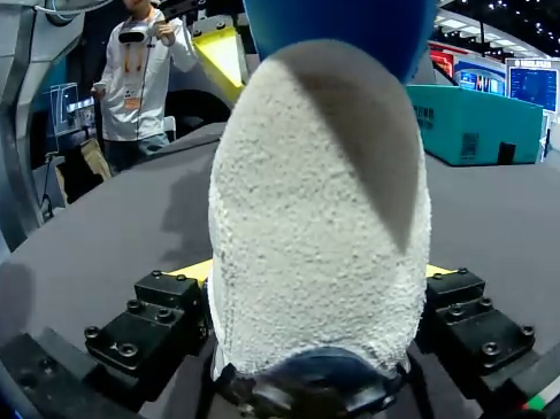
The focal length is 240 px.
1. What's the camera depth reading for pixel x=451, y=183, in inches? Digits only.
11.2
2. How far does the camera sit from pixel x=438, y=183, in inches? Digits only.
11.4
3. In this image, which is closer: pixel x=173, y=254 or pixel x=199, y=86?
pixel x=173, y=254
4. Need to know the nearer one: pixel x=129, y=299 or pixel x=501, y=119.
pixel x=129, y=299
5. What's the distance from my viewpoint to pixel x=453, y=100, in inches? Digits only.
12.0
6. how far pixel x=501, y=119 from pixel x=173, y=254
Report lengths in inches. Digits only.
21.4
